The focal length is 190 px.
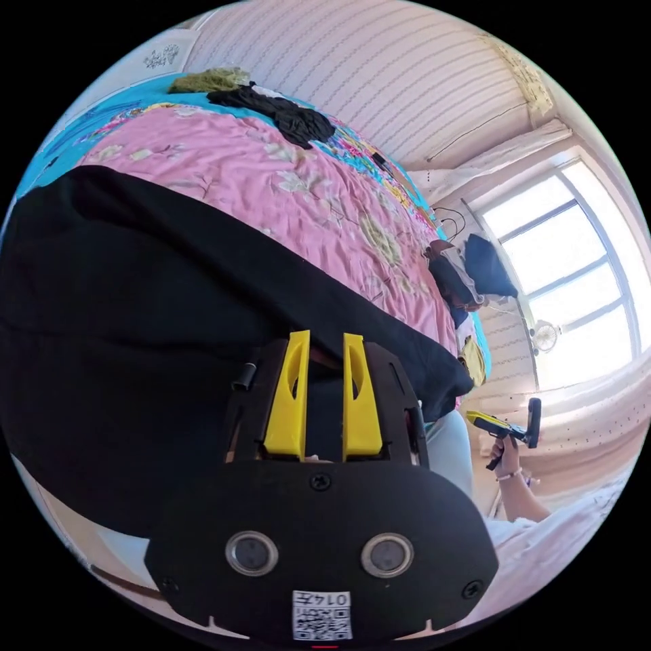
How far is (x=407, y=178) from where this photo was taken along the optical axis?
1349 mm

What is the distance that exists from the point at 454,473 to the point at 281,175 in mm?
812

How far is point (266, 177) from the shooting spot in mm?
304

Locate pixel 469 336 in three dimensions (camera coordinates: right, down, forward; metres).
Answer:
(0.660, 0.013, 0.747)

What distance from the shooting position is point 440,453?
39.2 centimetres

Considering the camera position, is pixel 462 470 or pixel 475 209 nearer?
pixel 462 470

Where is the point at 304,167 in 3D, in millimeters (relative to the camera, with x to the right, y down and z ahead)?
(-61, -439, 390)

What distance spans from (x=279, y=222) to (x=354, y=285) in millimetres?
181

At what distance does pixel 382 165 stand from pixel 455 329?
3.747ft

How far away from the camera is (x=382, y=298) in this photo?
15.67 inches

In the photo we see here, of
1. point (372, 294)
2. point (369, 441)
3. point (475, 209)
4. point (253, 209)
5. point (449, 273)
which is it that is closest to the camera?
point (369, 441)

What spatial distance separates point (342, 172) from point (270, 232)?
1.480 feet

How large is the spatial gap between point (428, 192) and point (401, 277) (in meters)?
1.95

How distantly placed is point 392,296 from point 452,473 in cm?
46.3

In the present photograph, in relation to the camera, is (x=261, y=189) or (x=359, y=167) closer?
(x=261, y=189)

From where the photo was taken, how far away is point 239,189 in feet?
0.83

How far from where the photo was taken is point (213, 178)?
0.22 meters

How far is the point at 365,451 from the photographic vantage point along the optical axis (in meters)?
0.06

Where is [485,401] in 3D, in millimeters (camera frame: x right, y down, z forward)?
(1480, 635, 1357)

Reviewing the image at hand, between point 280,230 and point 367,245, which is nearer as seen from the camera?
point 280,230

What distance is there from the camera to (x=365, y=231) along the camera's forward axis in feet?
1.51

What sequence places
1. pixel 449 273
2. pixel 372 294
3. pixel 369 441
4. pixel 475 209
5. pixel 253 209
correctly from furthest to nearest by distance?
1. pixel 475 209
2. pixel 449 273
3. pixel 372 294
4. pixel 253 209
5. pixel 369 441

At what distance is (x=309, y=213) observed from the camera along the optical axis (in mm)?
349
